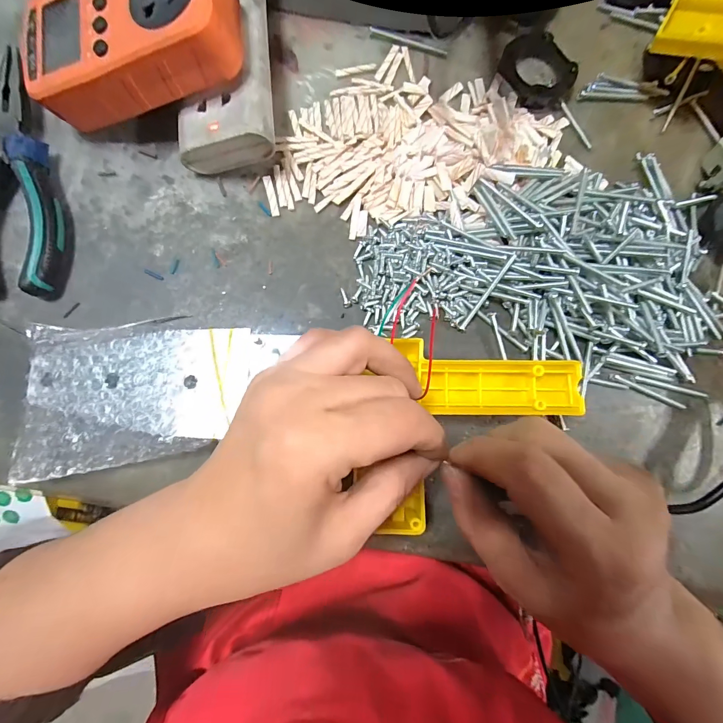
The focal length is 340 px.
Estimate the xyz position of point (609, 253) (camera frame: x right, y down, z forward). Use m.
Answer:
(0.170, -0.074, 0.236)

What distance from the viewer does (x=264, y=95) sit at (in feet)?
0.699

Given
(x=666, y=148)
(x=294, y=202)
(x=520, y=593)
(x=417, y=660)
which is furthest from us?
(x=666, y=148)

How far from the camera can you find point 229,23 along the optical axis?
0.624 ft

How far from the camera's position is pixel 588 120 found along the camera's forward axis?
27.5cm

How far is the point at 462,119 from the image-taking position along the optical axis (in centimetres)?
25.9

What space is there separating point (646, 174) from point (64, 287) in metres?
0.424

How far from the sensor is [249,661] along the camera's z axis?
185mm

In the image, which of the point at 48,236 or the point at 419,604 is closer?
the point at 48,236

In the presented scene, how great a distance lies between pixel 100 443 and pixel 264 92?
23.2cm

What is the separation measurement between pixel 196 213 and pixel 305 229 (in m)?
0.075

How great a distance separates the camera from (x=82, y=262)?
22.8 centimetres

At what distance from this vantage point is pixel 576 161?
0.879ft

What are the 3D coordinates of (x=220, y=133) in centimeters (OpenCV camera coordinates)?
(-8.6, -13.9, 21.0)

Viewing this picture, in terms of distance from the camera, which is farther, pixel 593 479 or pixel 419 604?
pixel 419 604

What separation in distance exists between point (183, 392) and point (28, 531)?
0.140 metres

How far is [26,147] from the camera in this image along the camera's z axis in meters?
0.215

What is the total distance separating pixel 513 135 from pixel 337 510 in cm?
27.8

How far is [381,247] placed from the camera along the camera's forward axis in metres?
0.244

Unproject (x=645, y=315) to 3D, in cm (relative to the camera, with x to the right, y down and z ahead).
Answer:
(20.4, -3.3, 24.7)

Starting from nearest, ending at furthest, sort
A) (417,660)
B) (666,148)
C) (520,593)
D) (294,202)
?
(520,593), (417,660), (294,202), (666,148)

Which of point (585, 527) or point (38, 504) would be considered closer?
point (585, 527)

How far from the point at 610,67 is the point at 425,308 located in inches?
10.13
